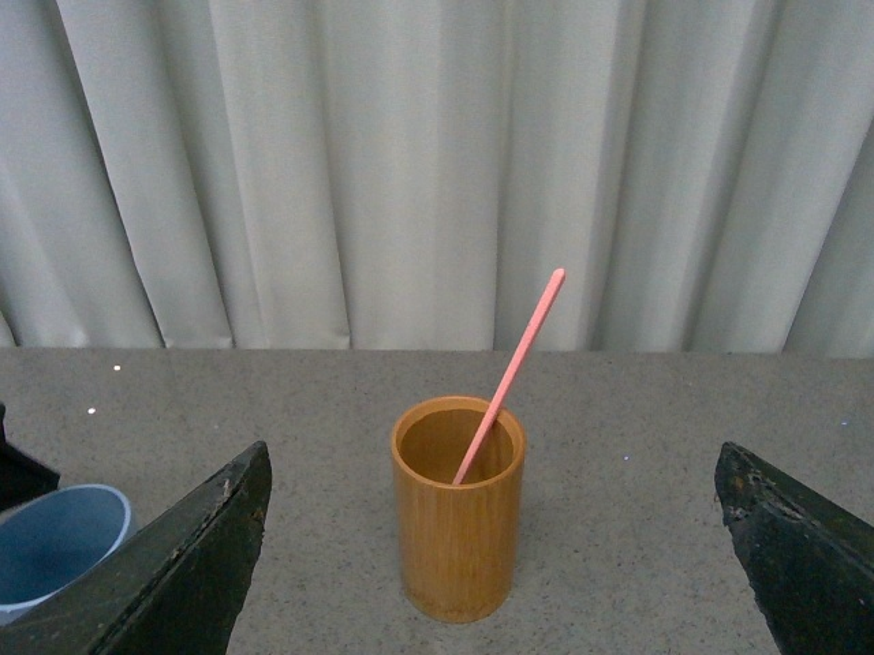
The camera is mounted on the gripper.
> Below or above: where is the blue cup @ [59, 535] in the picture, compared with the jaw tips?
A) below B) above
A)
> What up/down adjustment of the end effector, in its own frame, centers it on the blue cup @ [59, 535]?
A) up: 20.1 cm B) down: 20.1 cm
B)
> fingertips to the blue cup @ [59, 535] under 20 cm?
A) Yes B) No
B)
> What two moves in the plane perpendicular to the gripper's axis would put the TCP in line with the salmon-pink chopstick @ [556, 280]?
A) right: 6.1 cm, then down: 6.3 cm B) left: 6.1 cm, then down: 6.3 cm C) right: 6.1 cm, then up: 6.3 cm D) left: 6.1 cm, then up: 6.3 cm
A)
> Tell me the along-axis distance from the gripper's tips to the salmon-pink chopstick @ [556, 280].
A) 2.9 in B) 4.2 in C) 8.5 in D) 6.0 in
C)
